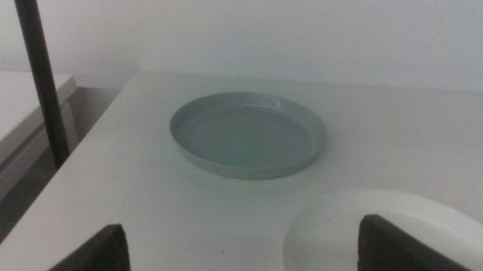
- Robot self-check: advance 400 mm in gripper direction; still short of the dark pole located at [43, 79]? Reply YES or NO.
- NO.
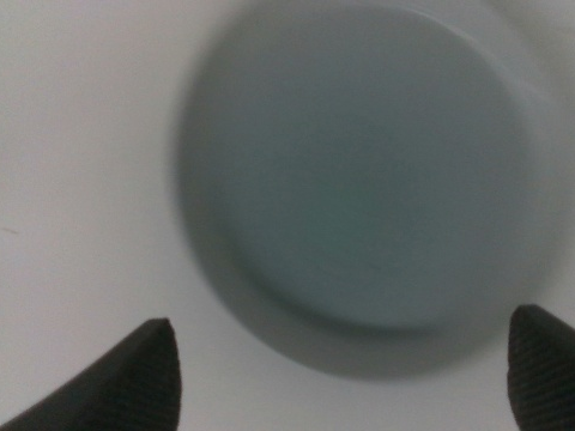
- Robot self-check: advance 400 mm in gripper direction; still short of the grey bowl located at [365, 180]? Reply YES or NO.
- NO.
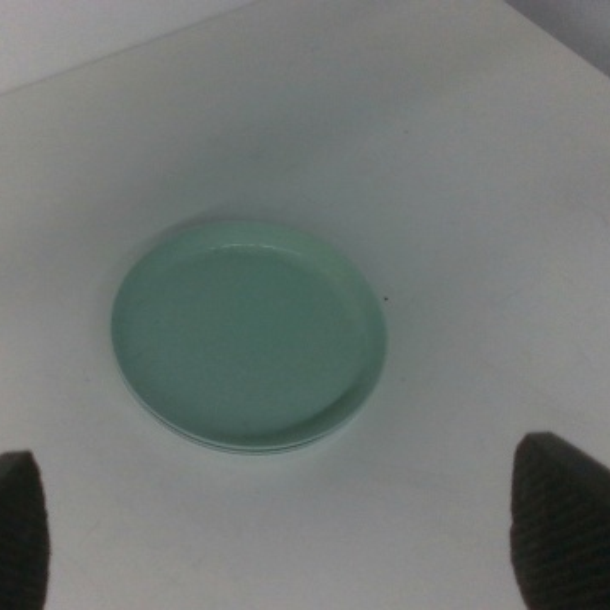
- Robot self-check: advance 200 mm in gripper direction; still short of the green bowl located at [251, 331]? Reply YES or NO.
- YES.
